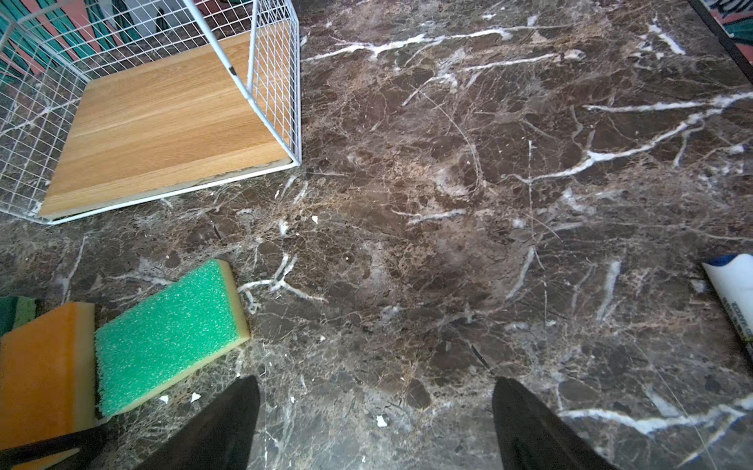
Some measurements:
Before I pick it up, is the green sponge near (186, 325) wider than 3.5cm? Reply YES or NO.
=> YES
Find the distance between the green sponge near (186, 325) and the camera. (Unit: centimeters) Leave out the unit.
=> 21.1
